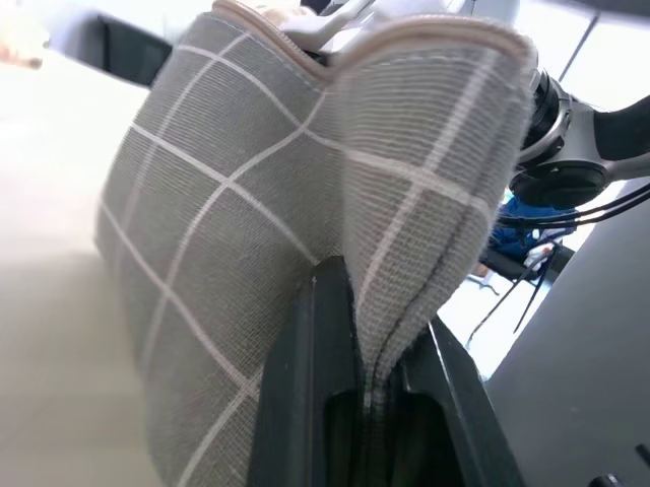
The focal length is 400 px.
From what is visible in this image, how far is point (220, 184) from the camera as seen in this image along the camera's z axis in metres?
0.116

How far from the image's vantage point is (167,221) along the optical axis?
0.125m

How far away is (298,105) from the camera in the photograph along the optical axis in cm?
12.1

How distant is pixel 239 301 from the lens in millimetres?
98

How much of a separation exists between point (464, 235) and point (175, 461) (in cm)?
8.3

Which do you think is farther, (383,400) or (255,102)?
(255,102)

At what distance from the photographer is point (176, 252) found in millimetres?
118

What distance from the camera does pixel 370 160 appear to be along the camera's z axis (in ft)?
0.228

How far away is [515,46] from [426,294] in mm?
43

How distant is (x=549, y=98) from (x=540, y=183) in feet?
0.242

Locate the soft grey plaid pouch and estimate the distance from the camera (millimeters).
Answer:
(265, 203), 107 millimeters

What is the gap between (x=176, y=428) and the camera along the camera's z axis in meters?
0.097

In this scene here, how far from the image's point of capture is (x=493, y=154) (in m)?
0.065

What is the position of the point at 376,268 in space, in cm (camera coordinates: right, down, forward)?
(0.8, 0.4, 6.5)

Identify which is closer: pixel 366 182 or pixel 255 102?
pixel 366 182

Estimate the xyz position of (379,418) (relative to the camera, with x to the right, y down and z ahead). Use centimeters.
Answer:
(0.8, 2.7, 6.2)

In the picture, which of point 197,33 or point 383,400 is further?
point 197,33

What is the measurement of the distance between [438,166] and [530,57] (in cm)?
2.5
